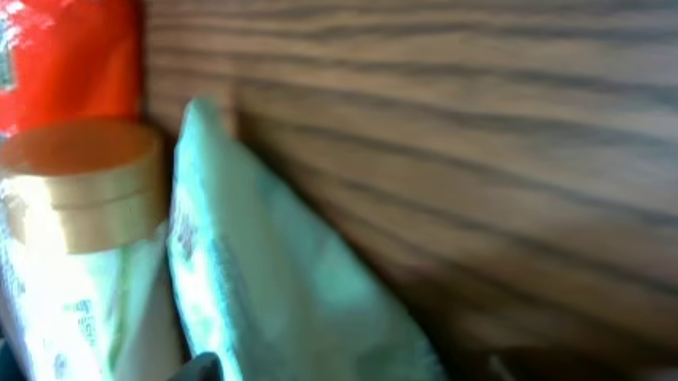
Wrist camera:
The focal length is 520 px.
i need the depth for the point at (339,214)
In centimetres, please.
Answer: 12.0 cm
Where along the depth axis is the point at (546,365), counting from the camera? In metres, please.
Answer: 0.088 m
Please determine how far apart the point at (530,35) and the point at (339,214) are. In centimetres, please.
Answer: 5.9 cm
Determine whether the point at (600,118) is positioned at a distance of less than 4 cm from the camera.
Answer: No
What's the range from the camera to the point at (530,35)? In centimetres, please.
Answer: 7.8 cm
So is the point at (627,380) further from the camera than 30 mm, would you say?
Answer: Yes
